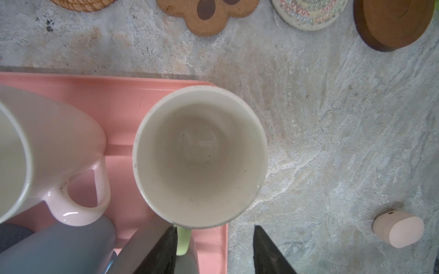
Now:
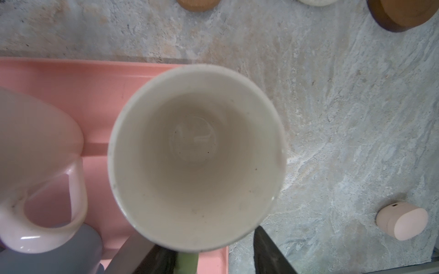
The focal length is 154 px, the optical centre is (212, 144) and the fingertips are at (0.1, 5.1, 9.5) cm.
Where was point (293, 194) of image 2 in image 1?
[290, 198]
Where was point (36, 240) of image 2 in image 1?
[75, 215]
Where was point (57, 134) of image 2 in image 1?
[88, 135]
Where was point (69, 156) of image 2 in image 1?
[95, 154]
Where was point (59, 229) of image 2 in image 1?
[91, 209]
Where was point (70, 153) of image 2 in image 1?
[96, 152]
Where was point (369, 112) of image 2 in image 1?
[362, 123]
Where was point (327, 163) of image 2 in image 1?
[322, 169]
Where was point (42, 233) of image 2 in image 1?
[80, 210]
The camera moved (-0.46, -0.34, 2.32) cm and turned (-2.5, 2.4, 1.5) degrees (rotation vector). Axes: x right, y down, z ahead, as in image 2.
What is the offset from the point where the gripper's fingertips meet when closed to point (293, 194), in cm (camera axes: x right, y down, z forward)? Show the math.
Same point in image 1: (290, 198)
Lens distortion: small
With the camera's turn undone = (290, 198) rotated by (2.5, -2.4, -1.5) degrees = (282, 188)
Parallax in x = 282 - 293 = -11 px
Pixels from centre = 282 - 212 = 70 px
Depth = (focal length · move right - pixels from centre · move ahead) / parallax = (154 · (-0.46) - 70 · 2.32) / (-11) = (-70.84 - 162.4) / (-11) = -233.24 / (-11) = 21.2 cm
Right of the camera ≈ 11.2 cm
Down from the camera ≈ 6.4 cm
From the fingertips = (right, down, depth) - fingertips = (11.2, 6.4, 21.2) - (0.1, 5.1, 9.5) = (11.1, 1.3, 11.7) cm
Between the fingers? no
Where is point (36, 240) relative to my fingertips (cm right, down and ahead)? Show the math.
Same point in image 1: (75, 215)
Lens distortion: small
With the camera's turn undone = (75, 215) rotated by (2.5, -2.4, -1.5) degrees = (68, 213)
Parallax in x = 68 - 36 = 32 px
Pixels from centre = 68 - 212 = -144 px
Depth = (focal length · move right - pixels from centre · move ahead) / parallax = (154 · (-0.46) - (-144) · 2.32) / 32 = (-70.84 - (-334.08)) / 32 = 263.24 / 32 = 8.2 cm
Right of the camera ≈ -9.5 cm
Down from the camera ≈ 4.8 cm
From the fingertips = (right, down, depth) - fingertips = (-9.5, 4.8, 8.2) - (0.1, 5.1, 9.5) = (-9.6, -0.3, -1.3) cm
Between the fingers? no
